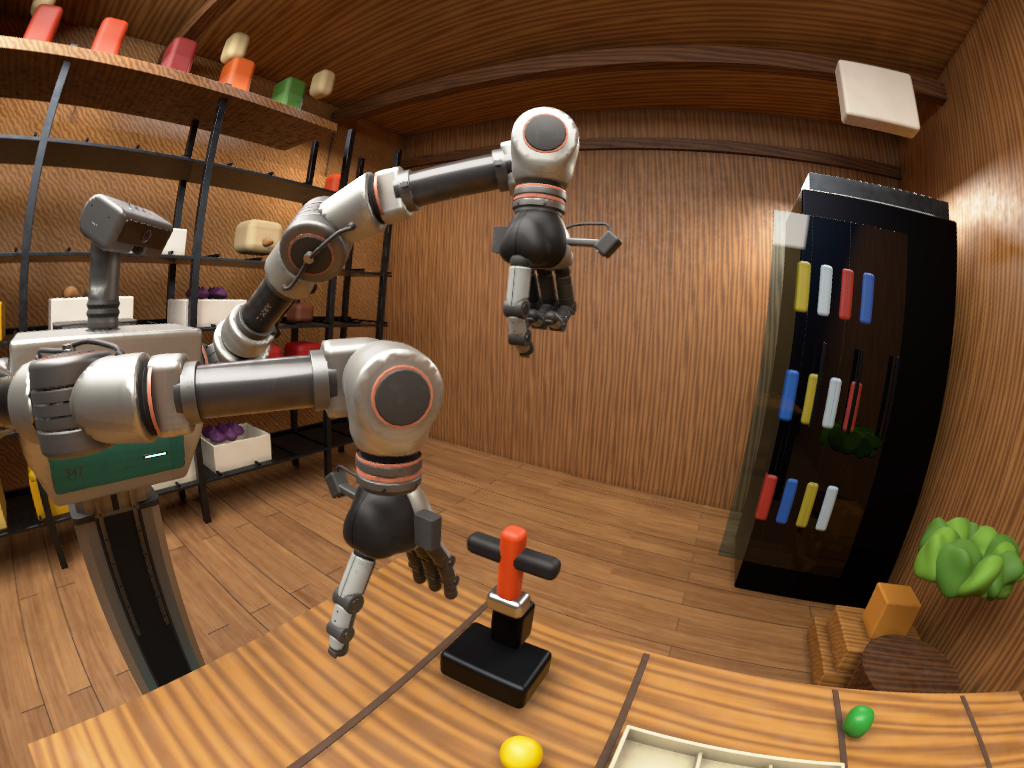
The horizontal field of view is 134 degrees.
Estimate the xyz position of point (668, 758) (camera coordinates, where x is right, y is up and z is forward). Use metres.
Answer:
(0.200, -0.478, 0.391)

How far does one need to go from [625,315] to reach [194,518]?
3464 mm

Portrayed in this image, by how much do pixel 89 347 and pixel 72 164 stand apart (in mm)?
2245

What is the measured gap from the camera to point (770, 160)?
106.74 inches

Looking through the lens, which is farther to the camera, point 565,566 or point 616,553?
point 616,553

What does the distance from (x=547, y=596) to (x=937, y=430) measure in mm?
2251

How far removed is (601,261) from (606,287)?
8.76 inches

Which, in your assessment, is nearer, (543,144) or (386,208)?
(543,144)

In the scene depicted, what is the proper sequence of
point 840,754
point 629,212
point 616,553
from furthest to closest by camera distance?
1. point 629,212
2. point 616,553
3. point 840,754

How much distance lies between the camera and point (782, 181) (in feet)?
8.847

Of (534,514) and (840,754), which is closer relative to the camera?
(840,754)

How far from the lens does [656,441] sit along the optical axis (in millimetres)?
3419

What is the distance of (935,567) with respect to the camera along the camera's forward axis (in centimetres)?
82.6

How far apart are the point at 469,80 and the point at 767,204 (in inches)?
95.72

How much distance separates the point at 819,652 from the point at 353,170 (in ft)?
16.583

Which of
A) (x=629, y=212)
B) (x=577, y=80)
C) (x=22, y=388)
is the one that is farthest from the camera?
(x=629, y=212)

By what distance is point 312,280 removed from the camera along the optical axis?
1.866ft

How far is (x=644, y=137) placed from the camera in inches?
122.33

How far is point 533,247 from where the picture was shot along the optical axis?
432 mm

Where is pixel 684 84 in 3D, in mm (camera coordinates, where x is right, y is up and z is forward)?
(1280, 2223, 2555)

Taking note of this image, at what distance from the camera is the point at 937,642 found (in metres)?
1.071

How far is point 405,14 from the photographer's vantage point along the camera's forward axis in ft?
6.592

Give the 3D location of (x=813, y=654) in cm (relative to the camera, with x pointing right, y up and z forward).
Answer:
(138.5, -124.3, 140.9)
